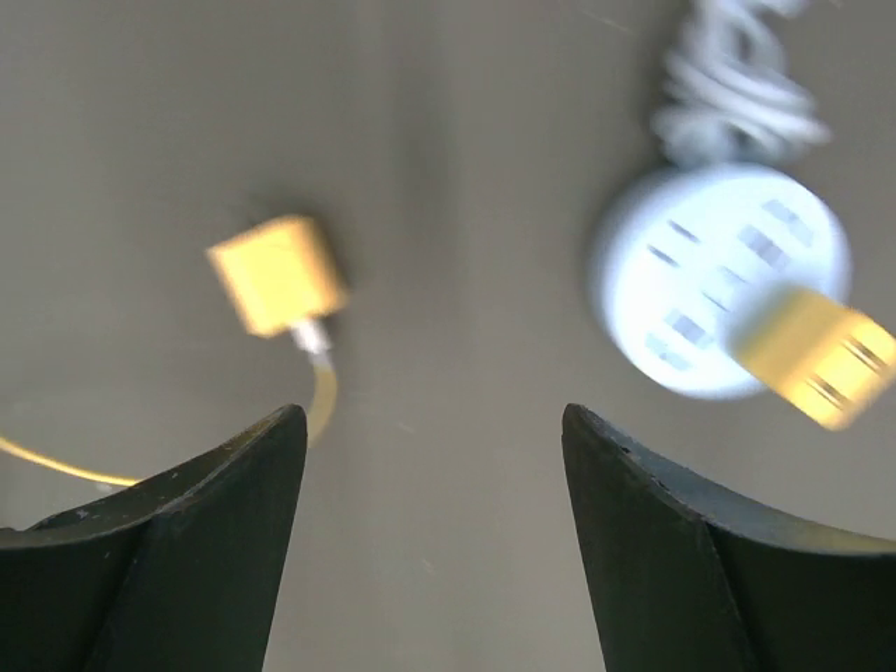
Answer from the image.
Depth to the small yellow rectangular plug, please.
236 millimetres
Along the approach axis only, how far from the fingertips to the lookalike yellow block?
47 millimetres
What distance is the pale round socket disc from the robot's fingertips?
147 millimetres
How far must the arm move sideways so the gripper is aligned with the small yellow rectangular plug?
69 millimetres to the left
